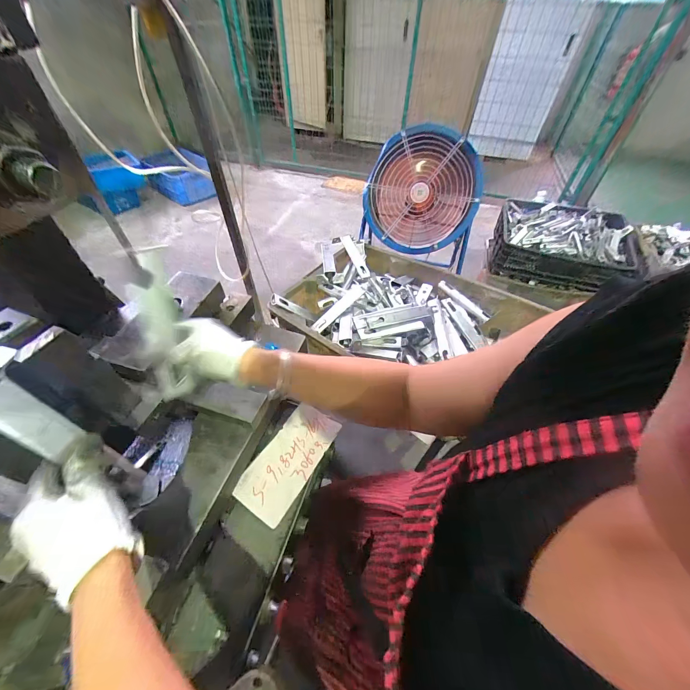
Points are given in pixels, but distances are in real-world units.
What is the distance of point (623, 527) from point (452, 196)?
4.261ft

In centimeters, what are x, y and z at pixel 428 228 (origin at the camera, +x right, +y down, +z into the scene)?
(35.6, -49.7, 127.8)

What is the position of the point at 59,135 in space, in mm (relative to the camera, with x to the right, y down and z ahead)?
(-197, -145, 207)

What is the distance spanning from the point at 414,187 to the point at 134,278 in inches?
69.53

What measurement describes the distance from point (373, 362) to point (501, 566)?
0.237 m

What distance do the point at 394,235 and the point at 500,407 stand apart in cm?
117.9

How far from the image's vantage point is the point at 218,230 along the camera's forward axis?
2329mm

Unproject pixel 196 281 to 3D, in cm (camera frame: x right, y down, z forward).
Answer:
(-25.9, -11.2, 52.4)

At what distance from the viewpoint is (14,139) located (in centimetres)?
18.3

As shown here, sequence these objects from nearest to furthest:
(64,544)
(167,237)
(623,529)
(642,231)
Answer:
(623,529)
(64,544)
(642,231)
(167,237)

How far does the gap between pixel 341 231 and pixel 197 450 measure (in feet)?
8.296

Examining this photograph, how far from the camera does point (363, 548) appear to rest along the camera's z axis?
1.420ft

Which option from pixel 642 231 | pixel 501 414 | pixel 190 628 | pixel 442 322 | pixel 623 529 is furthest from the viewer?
pixel 642 231

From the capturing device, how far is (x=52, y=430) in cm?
26.5

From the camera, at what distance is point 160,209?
233.4 centimetres

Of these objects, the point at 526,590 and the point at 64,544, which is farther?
the point at 64,544

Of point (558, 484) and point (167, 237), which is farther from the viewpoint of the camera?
point (167, 237)

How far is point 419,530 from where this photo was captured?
232 millimetres

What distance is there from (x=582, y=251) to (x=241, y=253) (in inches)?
60.45

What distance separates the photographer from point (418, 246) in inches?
53.31

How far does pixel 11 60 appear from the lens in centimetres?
17.2

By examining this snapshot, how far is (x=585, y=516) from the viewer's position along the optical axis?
0.142 meters

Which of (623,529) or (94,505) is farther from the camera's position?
(94,505)
